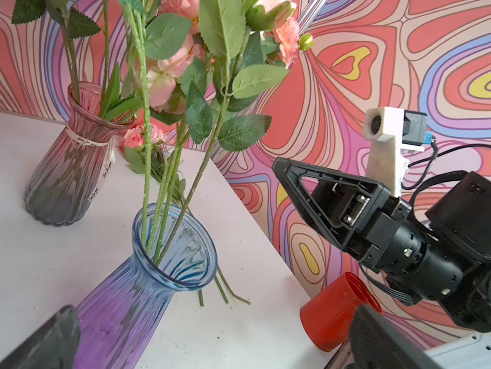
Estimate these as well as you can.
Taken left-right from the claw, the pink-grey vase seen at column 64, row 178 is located 22.7 centimetres left.
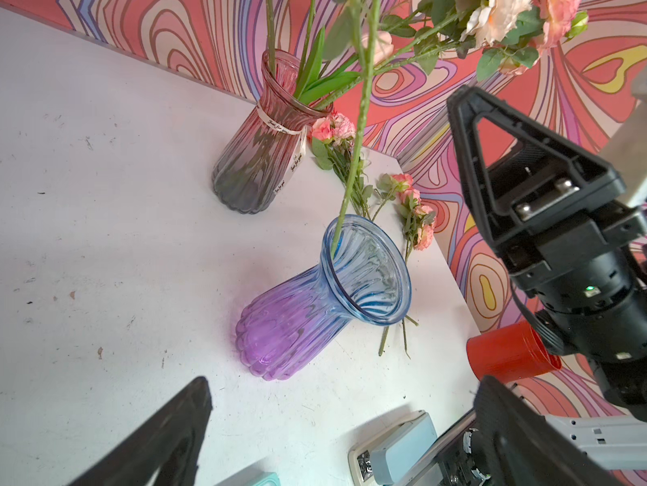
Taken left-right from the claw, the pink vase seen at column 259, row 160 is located 11.4 centimetres left.
